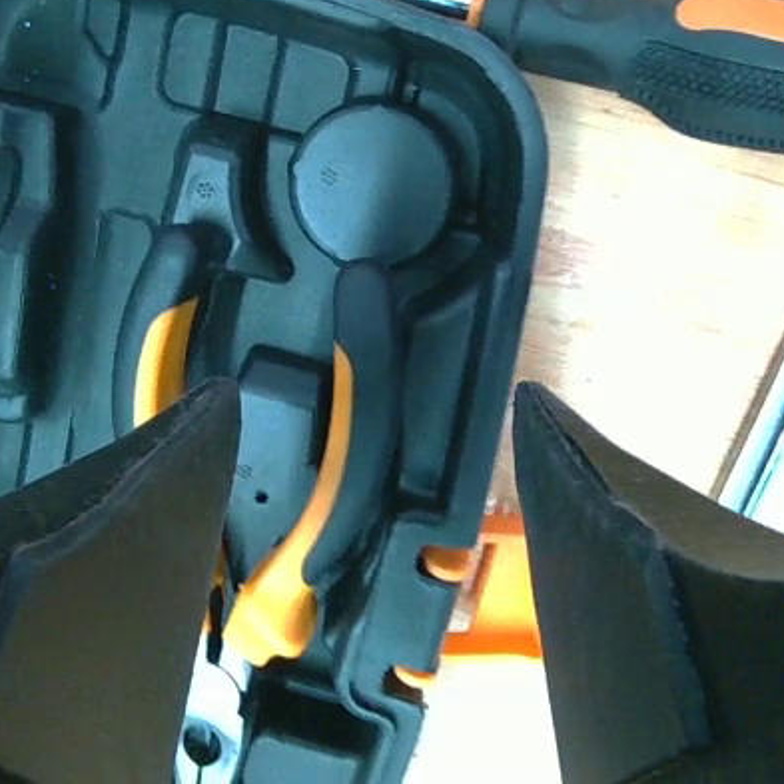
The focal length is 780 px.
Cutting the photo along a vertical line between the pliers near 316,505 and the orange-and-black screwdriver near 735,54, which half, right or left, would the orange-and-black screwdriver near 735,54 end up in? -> Right
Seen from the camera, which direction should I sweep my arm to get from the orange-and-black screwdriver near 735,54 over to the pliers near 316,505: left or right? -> Left
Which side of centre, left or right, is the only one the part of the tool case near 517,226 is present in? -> Right
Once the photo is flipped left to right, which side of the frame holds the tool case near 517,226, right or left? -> Left
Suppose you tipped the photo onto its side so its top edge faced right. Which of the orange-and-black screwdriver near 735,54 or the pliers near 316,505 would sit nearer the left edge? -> The pliers
